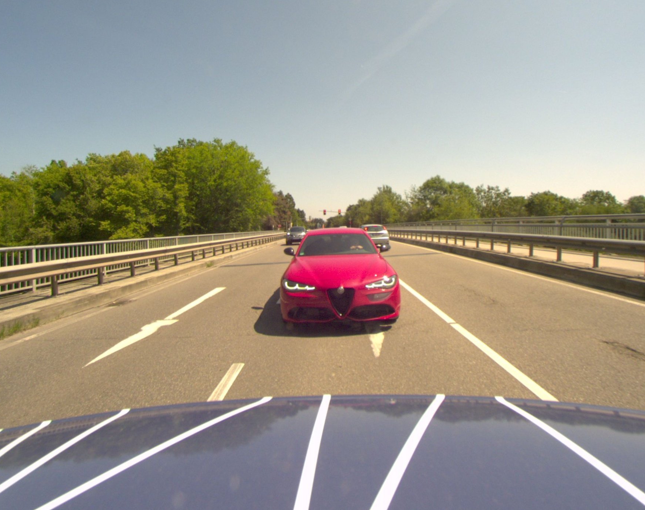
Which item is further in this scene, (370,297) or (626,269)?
(626,269)

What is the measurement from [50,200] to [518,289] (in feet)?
149

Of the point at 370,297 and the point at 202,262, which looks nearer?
the point at 370,297

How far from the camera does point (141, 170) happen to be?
129ft

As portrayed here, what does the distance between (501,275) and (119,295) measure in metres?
10.1

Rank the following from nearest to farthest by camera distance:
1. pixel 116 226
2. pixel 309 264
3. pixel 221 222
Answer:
pixel 309 264 < pixel 116 226 < pixel 221 222

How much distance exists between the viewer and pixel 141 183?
118ft

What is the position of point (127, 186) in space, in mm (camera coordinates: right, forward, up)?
(-20967, 35850, 7382)

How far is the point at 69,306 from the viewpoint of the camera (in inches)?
266

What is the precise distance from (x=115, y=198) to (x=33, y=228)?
8819 mm

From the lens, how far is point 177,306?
755cm

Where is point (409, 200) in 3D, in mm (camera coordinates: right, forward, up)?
(15043, 57418, 9504)

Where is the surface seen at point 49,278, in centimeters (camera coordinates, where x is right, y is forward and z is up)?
(-518, 652, -42)

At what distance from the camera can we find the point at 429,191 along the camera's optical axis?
171 ft

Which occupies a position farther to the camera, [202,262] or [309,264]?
[202,262]

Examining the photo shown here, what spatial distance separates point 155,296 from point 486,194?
186ft

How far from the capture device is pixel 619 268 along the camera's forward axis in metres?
8.85

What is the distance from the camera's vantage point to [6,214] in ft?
116

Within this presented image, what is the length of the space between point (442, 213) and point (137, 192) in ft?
126

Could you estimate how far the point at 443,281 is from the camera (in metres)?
9.04

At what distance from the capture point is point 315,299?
185 inches

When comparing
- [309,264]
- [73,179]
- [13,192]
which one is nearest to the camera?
[309,264]

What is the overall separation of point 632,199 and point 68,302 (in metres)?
93.3
